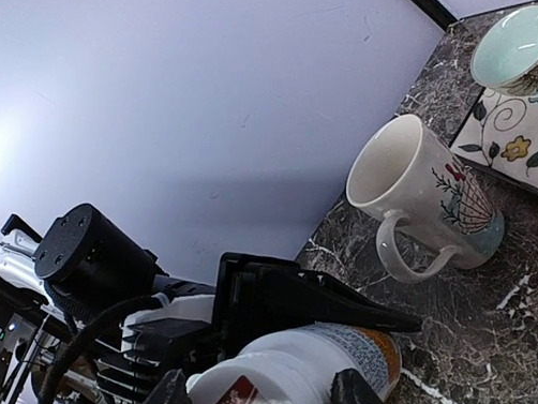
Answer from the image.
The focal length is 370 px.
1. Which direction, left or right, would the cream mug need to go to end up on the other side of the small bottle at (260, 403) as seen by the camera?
Left
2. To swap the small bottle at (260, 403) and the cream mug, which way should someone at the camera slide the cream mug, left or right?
Left
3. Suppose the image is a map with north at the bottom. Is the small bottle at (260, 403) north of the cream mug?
Yes
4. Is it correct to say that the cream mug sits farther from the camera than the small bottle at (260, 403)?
Yes
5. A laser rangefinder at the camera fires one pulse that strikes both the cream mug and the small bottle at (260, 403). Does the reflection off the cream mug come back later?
Yes
